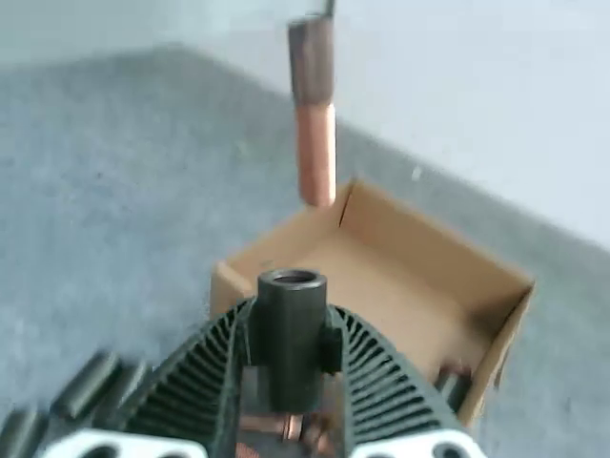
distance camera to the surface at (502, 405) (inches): 11
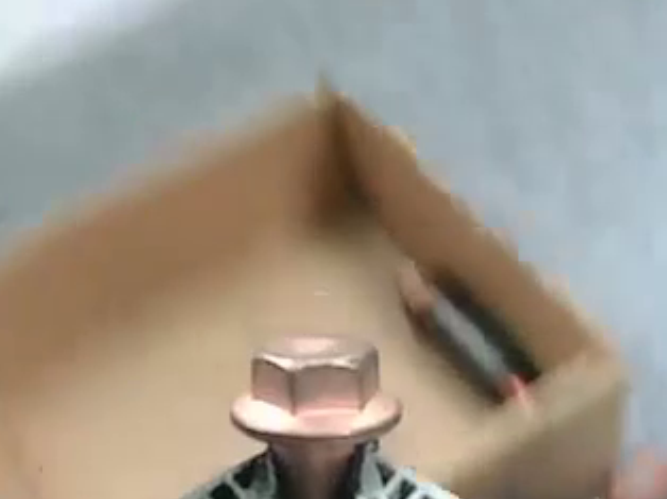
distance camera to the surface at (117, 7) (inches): 18
